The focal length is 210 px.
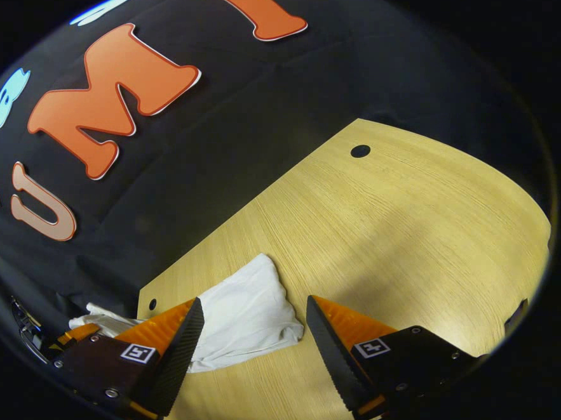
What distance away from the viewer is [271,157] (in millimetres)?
515

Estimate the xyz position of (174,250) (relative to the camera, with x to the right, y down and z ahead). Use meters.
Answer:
(-0.346, 0.155, 0.591)

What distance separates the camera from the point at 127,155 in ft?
1.090

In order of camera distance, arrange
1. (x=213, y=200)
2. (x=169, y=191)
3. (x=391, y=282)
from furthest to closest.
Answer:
(x=213, y=200) > (x=169, y=191) > (x=391, y=282)

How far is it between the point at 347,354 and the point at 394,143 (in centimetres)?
48.8

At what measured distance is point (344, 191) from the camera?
0.408 metres

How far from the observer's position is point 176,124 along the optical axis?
347mm

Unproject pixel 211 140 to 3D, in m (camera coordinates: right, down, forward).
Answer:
(-0.148, -0.179, 0.412)

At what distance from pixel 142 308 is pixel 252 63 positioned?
949 millimetres

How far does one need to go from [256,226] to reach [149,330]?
1.393ft

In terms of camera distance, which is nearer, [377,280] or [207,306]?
[377,280]

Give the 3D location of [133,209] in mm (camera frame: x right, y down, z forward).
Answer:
(-379, -5, 426)

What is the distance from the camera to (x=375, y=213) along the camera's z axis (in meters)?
0.338

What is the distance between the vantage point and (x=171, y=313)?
0.331 feet

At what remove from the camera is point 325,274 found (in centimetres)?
31.8

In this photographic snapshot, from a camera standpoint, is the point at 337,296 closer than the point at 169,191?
Yes

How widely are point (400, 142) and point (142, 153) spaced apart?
23.12 inches

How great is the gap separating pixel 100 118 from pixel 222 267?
0.486 m

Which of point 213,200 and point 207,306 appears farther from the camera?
point 213,200

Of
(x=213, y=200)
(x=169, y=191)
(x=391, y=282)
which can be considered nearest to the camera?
(x=391, y=282)

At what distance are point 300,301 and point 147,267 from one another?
588 millimetres

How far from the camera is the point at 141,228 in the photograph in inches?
18.67

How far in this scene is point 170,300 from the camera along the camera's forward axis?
1.620 ft
